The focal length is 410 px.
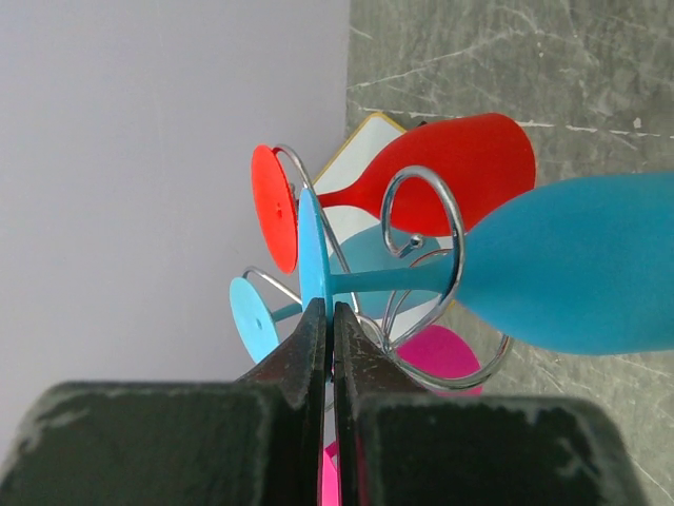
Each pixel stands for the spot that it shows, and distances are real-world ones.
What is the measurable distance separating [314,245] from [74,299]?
543 millimetres

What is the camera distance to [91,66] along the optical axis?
0.489 metres

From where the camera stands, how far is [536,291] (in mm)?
149

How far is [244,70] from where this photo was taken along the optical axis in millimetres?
594

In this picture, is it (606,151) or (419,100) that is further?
(419,100)

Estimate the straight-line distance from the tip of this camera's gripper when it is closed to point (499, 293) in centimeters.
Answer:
6.0

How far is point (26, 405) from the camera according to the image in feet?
1.860

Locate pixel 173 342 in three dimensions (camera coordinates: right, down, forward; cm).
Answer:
(-26.4, 14.0, 66.7)

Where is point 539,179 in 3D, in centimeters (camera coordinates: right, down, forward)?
(22.4, -8.4, 45.2)

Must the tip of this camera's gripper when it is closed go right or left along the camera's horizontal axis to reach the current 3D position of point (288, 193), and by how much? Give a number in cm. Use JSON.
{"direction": "left", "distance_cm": 2.7}

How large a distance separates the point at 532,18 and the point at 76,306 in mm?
663

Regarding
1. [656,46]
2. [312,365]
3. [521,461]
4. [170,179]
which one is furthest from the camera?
[170,179]

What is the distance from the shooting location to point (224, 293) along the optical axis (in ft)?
2.278

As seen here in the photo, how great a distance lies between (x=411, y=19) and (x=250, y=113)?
0.263 meters

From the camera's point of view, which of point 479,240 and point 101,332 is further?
point 101,332

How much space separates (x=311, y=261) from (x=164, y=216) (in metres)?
0.499

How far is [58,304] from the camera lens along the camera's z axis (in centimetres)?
55.2

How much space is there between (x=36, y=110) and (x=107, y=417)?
0.580 meters

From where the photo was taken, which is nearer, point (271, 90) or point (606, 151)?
point (606, 151)

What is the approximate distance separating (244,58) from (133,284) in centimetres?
36.5

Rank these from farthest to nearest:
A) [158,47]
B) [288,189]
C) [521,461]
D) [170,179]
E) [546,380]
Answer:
[170,179]
[158,47]
[546,380]
[288,189]
[521,461]

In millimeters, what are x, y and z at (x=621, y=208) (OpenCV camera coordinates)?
(102, -17, 145)

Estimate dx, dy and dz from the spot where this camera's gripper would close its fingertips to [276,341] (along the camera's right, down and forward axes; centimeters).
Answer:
(-4.2, 3.9, 13.1)

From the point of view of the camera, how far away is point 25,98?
1.526 ft

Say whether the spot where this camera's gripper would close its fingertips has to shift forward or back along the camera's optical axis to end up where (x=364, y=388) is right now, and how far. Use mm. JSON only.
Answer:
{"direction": "back", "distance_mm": 75}

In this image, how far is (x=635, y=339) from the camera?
153 mm

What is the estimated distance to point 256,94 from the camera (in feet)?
2.020
